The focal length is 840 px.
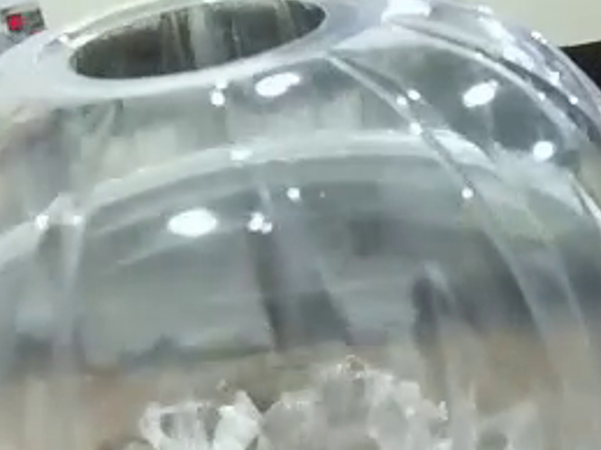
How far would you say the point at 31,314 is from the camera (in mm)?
82

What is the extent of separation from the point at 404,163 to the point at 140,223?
27 millimetres

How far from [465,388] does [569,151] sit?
0.097ft

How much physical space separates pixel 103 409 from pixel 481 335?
38 millimetres

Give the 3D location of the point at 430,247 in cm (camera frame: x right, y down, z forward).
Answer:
(1.3, 0.2, 8.1)

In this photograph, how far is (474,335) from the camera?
3.14 inches

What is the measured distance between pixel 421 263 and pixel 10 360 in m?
0.04

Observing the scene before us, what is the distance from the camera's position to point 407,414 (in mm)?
78

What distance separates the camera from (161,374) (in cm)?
8.0

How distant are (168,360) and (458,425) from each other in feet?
0.09

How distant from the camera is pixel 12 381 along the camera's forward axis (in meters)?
0.08

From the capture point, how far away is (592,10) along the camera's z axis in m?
0.30

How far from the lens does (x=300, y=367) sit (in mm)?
80

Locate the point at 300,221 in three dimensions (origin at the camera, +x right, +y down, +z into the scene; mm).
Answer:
(0, 0, 82)

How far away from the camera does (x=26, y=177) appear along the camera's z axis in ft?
0.29

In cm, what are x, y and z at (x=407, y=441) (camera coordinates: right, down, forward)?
(1.0, 2.0, 7.7)

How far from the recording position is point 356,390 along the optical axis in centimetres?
7.9
